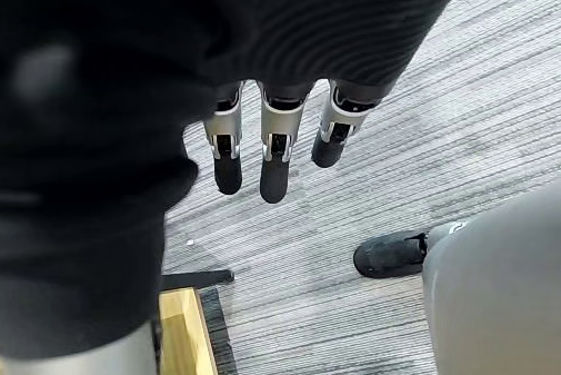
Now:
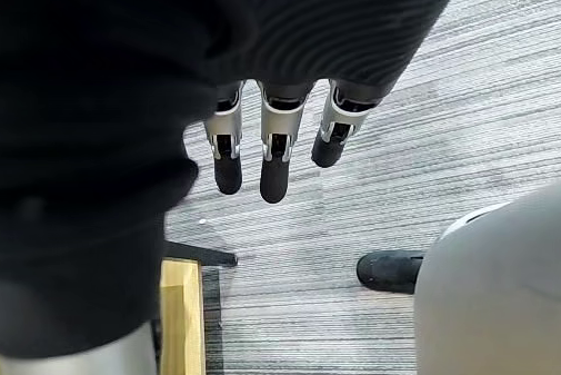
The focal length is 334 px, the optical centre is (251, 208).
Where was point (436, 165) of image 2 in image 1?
[411, 142]
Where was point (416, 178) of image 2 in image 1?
[394, 159]
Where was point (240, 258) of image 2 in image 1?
[236, 273]
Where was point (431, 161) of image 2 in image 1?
[406, 139]
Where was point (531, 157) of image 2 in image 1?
[503, 116]
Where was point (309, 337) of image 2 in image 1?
[320, 339]
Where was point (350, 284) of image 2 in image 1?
[350, 277]
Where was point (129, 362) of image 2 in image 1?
on the gripper
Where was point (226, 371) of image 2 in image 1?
out of view
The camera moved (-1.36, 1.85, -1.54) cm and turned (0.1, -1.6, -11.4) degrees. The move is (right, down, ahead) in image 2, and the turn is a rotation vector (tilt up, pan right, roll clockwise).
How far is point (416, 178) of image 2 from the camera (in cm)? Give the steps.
Same point in image 1: (394, 159)
Lens distortion: small
With the camera's turn undone = (394, 159) rotated by (-0.1, 1.6, 11.4) degrees = (412, 189)
Disparity in y = 189 - 178 = 11 px
Pixels from centre = 189 - 208 = -19 px
Depth = (focal length · move down - pixels from centre · move ahead) / disparity = (334 · 1.85 - (-19) · (-1.54)) / 11 = (617.9 - 29.26) / 11 = 588.64 / 11 = 53.5 cm
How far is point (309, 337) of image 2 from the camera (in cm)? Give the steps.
Same point in image 1: (320, 339)
Lens distortion: small
With the camera's turn undone = (320, 339) rotated by (-0.1, 1.6, 11.4) degrees = (302, 352)
Disparity in y = 352 - 337 = 15 px
Pixels from centre = 352 - 208 = 144 px
Depth = (focal length · move down - pixels from centre · move ahead) / disparity = (334 · 1.85 - 144 · (-1.54)) / 15 = (617.9 - (-221.76)) / 15 = 839.66 / 15 = 56.0 cm
